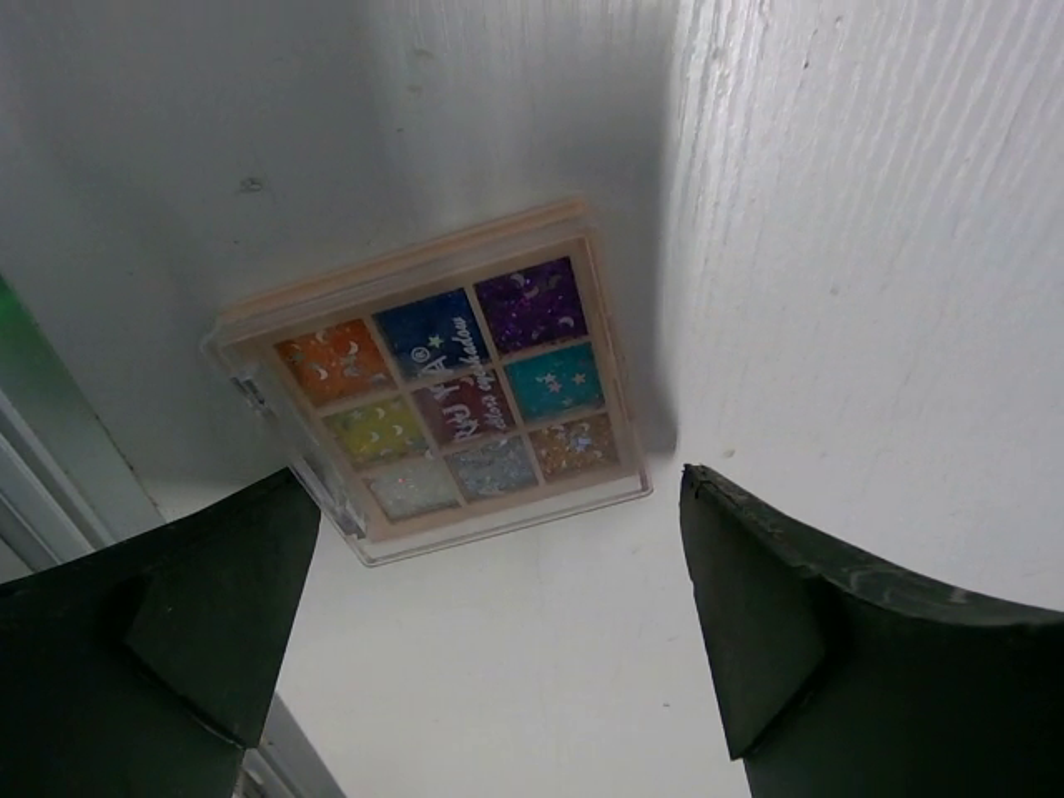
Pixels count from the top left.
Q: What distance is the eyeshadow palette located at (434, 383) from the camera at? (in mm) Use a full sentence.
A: The image puts the eyeshadow palette located at (434, 383) at a depth of 129mm.
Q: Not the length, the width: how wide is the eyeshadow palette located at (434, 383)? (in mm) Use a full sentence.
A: Side to side, the width of the eyeshadow palette located at (434, 383) is about 71mm.
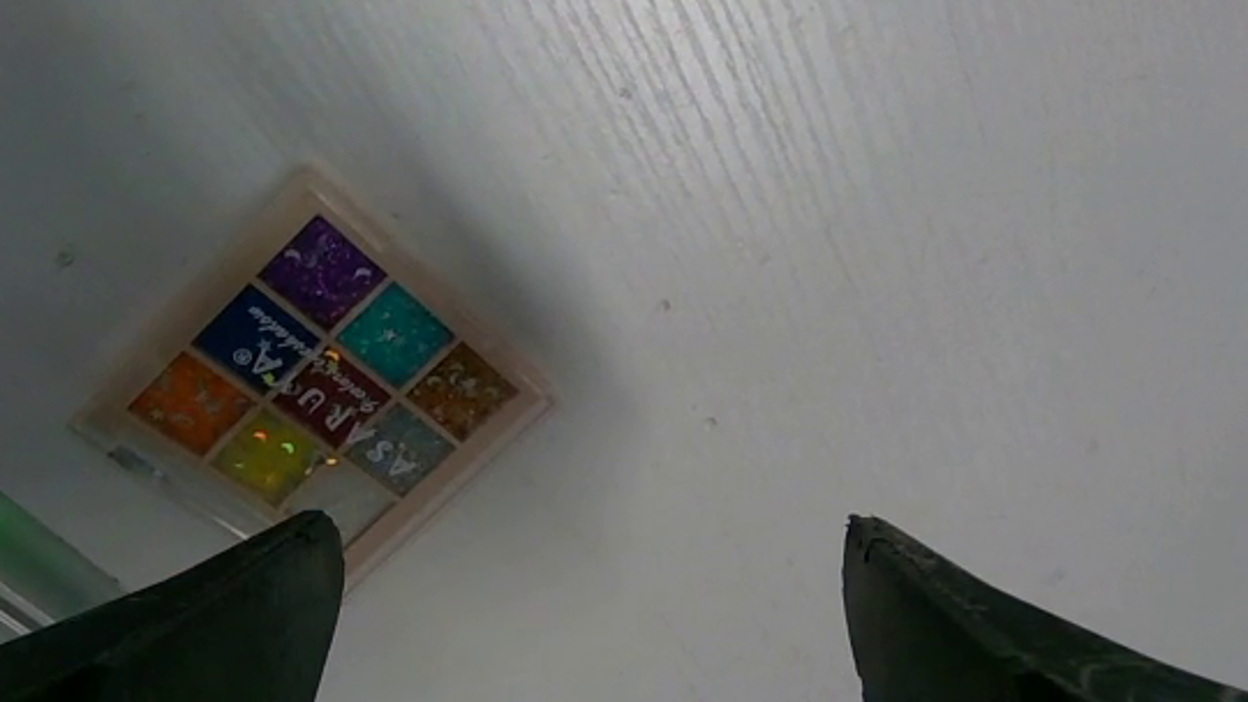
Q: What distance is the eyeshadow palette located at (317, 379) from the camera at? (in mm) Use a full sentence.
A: The image puts the eyeshadow palette located at (317, 379) at a depth of 189mm.
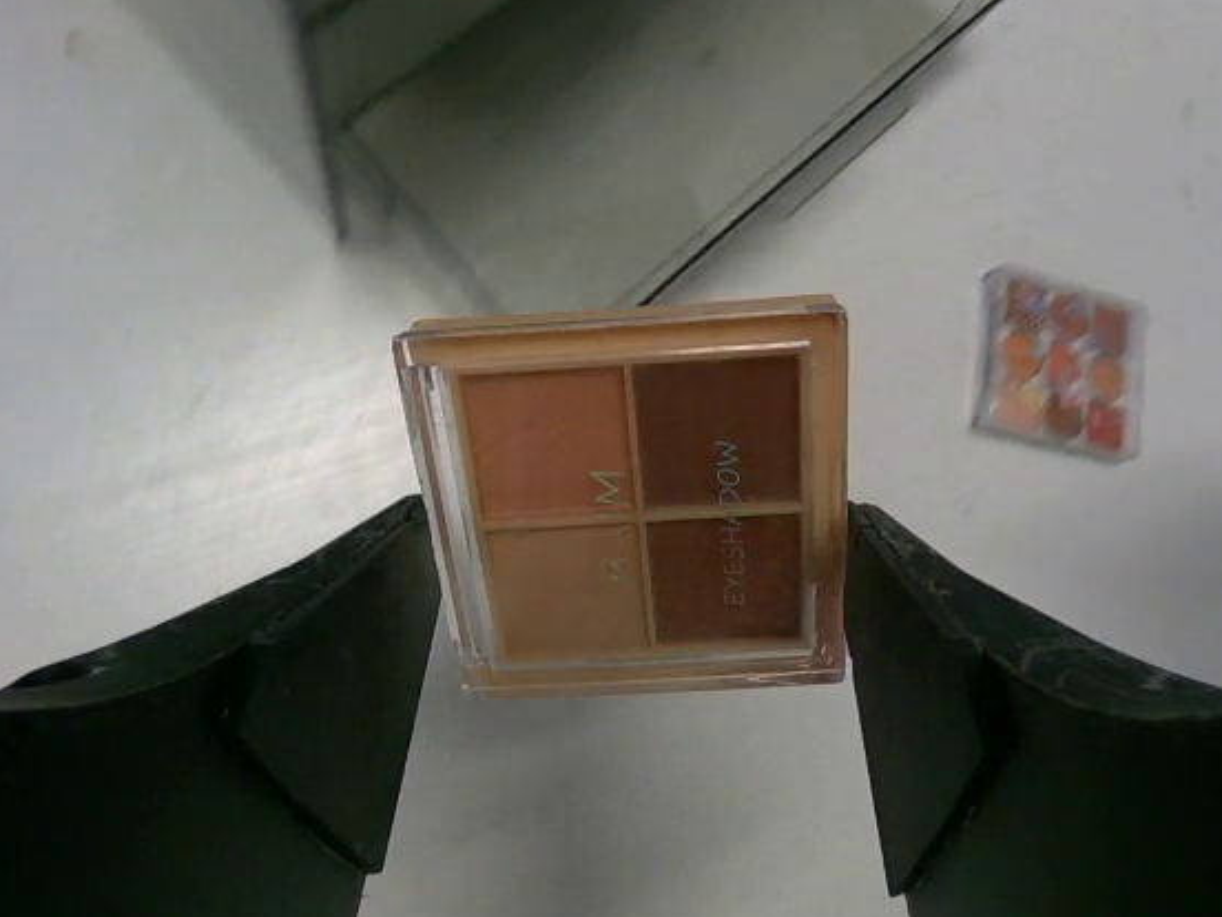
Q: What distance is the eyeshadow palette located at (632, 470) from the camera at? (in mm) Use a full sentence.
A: The image puts the eyeshadow palette located at (632, 470) at a depth of 133mm.
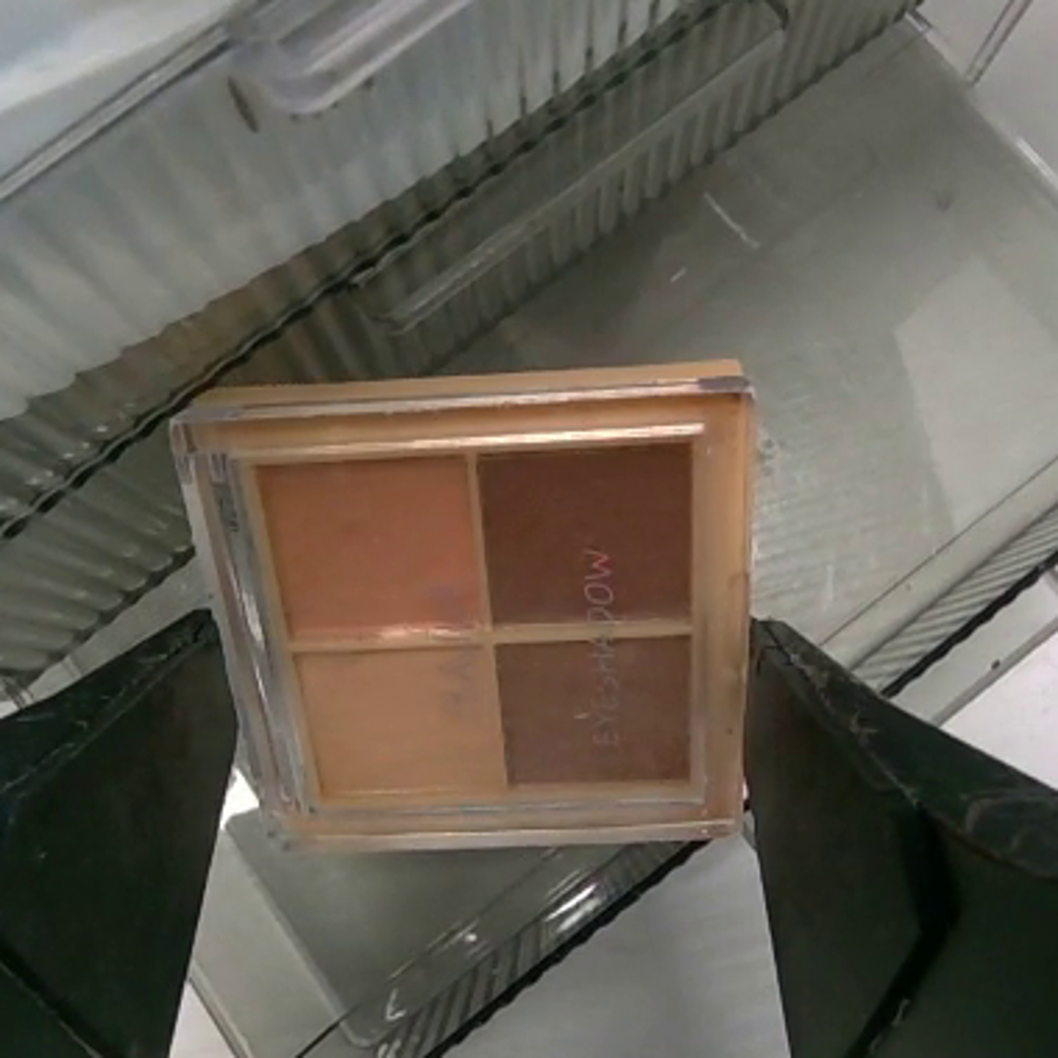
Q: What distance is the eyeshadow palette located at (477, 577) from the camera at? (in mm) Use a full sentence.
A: The image puts the eyeshadow palette located at (477, 577) at a depth of 132mm.
